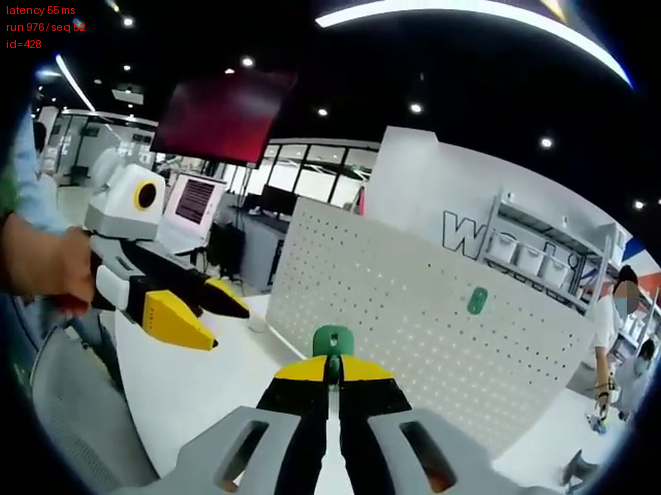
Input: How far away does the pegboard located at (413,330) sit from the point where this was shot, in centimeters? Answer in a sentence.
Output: Relative to the camera, the pegboard located at (413,330) sits at a depth of 35 centimetres.
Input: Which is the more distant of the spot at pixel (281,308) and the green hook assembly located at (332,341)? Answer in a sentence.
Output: Of the spot at pixel (281,308) and the green hook assembly located at (332,341), the one sitting further away is the spot at pixel (281,308).
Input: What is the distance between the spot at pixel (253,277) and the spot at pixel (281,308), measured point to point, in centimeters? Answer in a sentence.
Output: From the spot at pixel (253,277) to the spot at pixel (281,308) it is 202 centimetres.
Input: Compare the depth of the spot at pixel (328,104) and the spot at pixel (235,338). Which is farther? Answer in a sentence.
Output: Of the spot at pixel (328,104) and the spot at pixel (235,338), the one with the larger depth is the spot at pixel (328,104).
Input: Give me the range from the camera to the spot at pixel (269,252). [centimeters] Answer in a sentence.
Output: The estimated depth of the spot at pixel (269,252) from the camera is 226 centimetres.
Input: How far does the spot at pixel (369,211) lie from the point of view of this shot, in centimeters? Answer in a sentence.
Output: The spot at pixel (369,211) appears at a camera distance of 284 centimetres.
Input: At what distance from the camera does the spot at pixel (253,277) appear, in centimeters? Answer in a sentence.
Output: Judging by eye, the spot at pixel (253,277) is 240 centimetres from the camera.
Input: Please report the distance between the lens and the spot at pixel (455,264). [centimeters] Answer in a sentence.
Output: From the lens, the spot at pixel (455,264) is about 31 centimetres away.
